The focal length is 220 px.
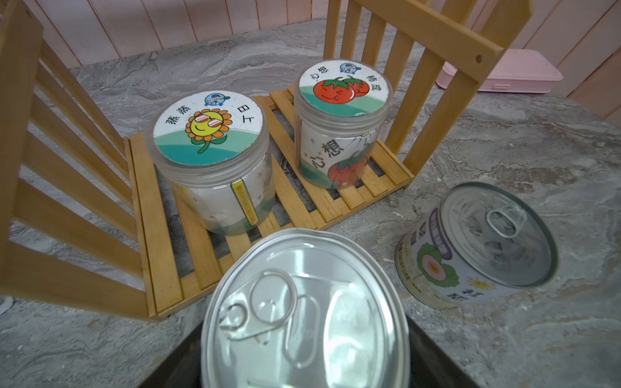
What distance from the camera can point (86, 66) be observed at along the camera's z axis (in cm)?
36.7

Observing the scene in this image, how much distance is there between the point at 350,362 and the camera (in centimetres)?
7.5

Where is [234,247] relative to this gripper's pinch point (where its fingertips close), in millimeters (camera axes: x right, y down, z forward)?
(-63, -10, 99)

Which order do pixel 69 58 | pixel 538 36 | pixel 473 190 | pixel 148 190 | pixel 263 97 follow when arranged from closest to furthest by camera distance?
pixel 473 190, pixel 148 190, pixel 263 97, pixel 69 58, pixel 538 36

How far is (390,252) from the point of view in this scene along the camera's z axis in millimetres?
221

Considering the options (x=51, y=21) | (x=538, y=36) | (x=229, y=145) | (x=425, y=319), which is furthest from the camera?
(x=538, y=36)

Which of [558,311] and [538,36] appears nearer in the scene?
[558,311]

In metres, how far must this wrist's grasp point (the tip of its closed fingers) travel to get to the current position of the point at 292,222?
0.119

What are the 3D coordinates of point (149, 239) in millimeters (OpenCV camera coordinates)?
(-141, 35, 197)

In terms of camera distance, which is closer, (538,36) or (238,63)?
(238,63)

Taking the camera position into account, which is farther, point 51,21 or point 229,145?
point 51,21

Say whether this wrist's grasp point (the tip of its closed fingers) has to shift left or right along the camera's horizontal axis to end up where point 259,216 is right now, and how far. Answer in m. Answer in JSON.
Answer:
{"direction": "left", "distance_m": 0.041}

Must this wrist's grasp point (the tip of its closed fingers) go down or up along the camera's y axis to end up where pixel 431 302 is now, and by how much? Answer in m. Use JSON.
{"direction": "down", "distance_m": 0.034}

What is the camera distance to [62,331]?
177 millimetres

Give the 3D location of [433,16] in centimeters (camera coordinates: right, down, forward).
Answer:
(9.7, -12.8, 16.4)

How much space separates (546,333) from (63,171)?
15.54 inches

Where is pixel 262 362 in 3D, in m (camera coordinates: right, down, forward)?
(-0.014, 0.051, 0.072)

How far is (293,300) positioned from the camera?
0.270 ft

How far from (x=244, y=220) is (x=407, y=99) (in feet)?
0.629

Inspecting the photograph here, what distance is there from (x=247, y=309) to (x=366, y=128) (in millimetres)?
141

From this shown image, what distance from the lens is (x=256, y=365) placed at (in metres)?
0.072

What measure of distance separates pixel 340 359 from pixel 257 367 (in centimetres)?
2.8

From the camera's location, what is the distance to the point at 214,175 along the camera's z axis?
13.4 centimetres

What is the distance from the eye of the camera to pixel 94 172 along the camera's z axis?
0.582 ft

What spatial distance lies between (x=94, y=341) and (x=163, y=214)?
10.5cm

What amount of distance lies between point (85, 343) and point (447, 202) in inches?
11.81

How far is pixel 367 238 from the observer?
227 mm
